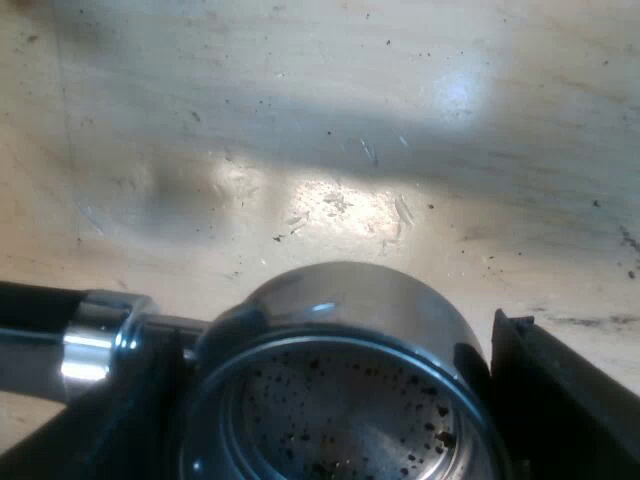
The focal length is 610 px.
Q: At what distance from the camera does the point at (269, 218) appear? Measure in mm. Roughly is fine. Digits only.
A: 238
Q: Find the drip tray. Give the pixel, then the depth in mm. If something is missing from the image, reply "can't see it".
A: can't see it
Q: At which pixel can you see a wooden table, and how far away, in mm? If something is missing from the image, reply "can't see it".
A: (301, 120), 222mm
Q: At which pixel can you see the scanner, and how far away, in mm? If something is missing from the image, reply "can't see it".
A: can't see it
Q: How far does the point at (259, 419) lie from the point of view of this shot? Measure in mm. Roughly is fine. Digits only.
A: 122
